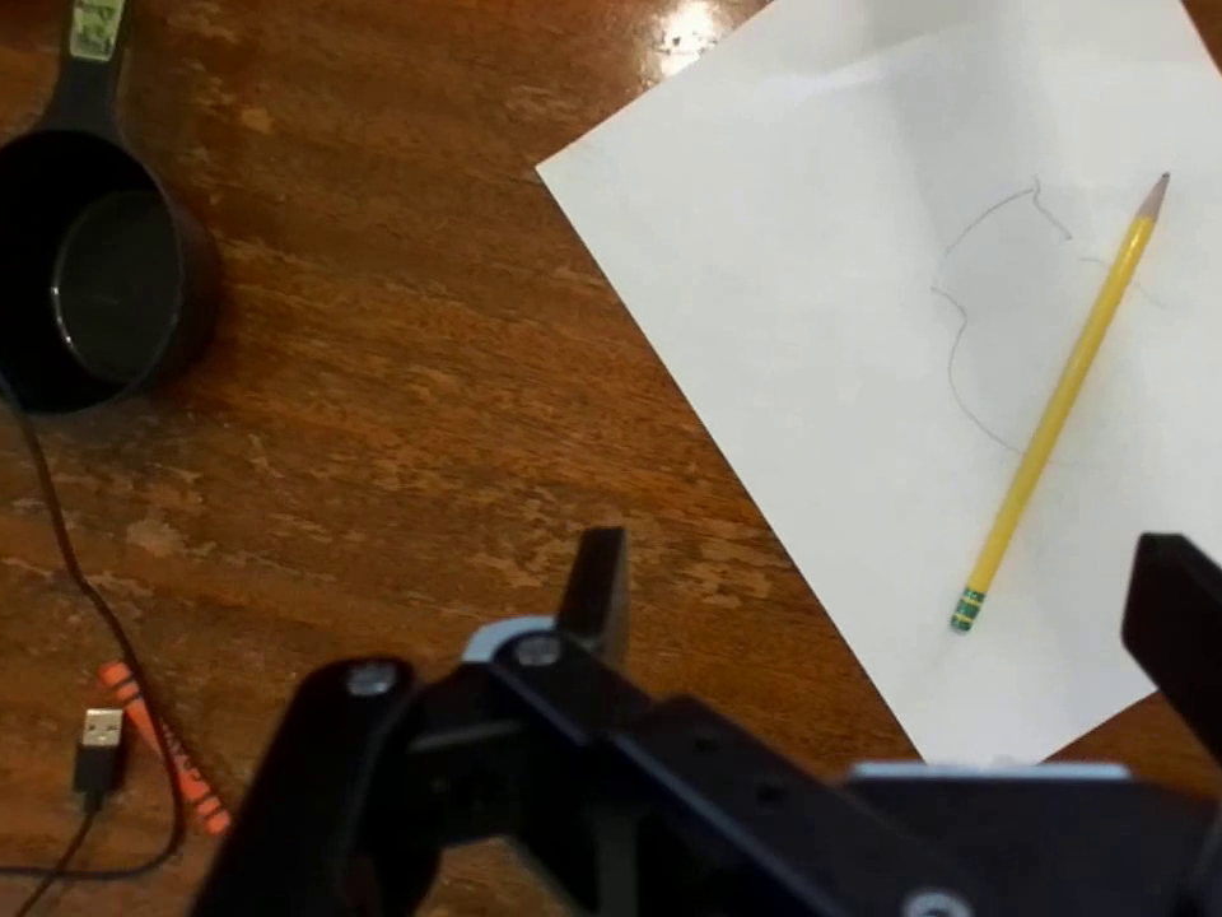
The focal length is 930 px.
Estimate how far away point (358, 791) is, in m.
0.089
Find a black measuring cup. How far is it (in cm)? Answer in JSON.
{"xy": [126, 285], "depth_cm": 34.2}
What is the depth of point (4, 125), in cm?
34.3
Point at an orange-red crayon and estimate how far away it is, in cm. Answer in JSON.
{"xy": [196, 790], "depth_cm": 34.9}
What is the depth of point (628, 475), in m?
0.341
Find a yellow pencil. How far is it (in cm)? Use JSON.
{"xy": [1062, 394], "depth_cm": 33.3}
